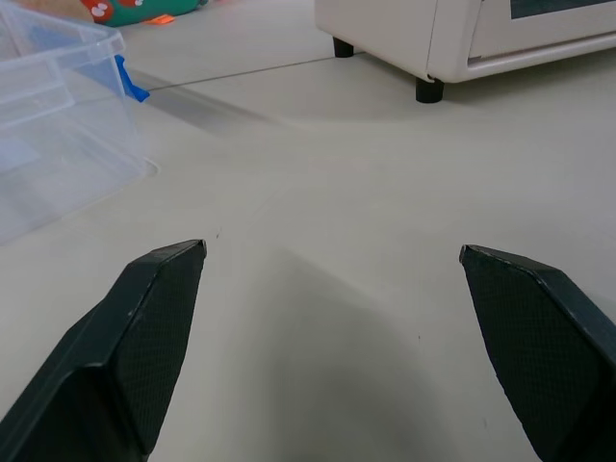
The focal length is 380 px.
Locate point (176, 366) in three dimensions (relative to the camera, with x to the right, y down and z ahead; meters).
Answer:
(-0.027, 0.027, 0.077)

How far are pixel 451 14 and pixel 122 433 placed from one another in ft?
0.80

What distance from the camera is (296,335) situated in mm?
126

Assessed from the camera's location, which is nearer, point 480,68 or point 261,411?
point 261,411

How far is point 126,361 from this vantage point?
2.32 inches

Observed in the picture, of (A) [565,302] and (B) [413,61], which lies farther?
(B) [413,61]

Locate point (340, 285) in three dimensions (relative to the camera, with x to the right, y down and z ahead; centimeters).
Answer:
(1.2, 2.0, 14.1)

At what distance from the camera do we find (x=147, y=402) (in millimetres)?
65

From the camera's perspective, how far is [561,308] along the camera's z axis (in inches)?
2.53

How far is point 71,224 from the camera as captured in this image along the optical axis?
0.19 meters

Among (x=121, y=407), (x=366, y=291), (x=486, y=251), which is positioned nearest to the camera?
(x=121, y=407)

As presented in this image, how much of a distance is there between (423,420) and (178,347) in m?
0.07

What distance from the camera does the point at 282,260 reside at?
0.504ft

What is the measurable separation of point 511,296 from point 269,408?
71 mm

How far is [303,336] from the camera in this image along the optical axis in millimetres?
125

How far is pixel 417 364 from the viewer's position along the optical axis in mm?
110

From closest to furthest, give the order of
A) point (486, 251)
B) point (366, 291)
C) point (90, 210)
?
point (486, 251) < point (366, 291) < point (90, 210)

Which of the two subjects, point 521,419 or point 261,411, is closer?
point 521,419

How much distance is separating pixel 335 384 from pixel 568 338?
0.218 ft

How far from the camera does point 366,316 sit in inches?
5.07

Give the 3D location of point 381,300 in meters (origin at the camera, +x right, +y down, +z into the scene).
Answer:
(0.026, 0.024, 0.133)

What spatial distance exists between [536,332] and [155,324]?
0.227ft
